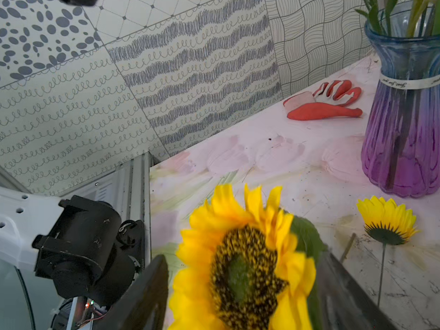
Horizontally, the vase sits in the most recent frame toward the right.
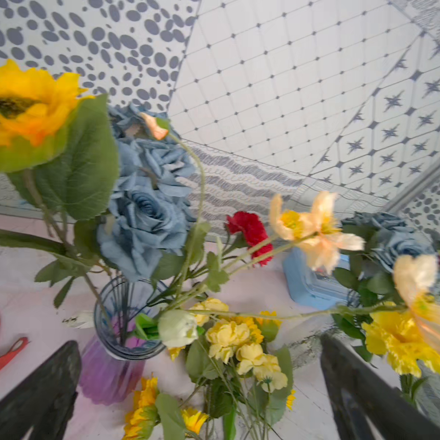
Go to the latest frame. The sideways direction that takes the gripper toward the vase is left.
